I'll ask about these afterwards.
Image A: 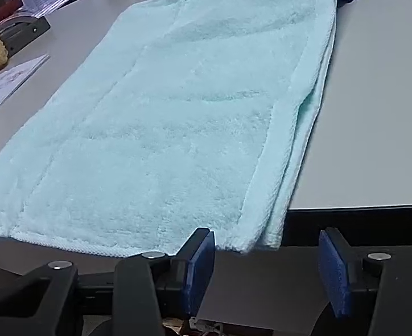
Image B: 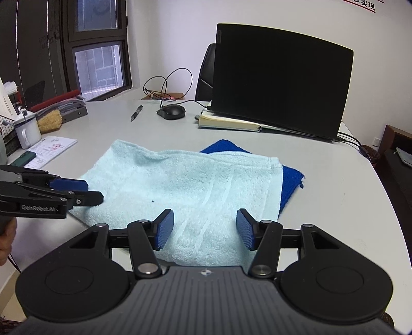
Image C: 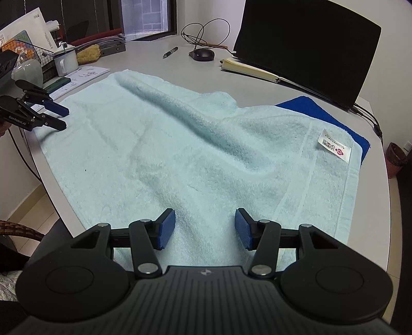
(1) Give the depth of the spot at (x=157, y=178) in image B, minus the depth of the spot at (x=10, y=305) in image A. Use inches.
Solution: 7 inches.
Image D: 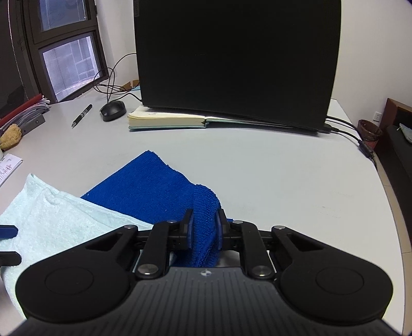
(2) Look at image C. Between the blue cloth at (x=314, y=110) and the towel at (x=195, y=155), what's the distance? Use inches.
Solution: 9 inches.
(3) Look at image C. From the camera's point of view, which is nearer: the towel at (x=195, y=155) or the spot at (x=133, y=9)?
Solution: The towel at (x=195, y=155).
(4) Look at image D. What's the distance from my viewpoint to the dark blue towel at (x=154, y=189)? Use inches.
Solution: 7 inches.
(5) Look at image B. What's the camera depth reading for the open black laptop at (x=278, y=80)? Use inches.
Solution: 14 inches.
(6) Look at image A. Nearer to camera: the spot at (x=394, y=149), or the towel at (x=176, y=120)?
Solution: The spot at (x=394, y=149).
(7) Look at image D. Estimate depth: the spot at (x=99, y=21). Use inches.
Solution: 45 inches.
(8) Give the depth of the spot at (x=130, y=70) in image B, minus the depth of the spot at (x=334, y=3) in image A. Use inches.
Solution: 54 inches.
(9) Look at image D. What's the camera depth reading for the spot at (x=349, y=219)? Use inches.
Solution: 6 inches.
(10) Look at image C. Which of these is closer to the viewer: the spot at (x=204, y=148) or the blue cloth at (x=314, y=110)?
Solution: The spot at (x=204, y=148).
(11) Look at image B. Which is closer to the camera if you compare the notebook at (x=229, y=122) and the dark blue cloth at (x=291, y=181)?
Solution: The dark blue cloth.
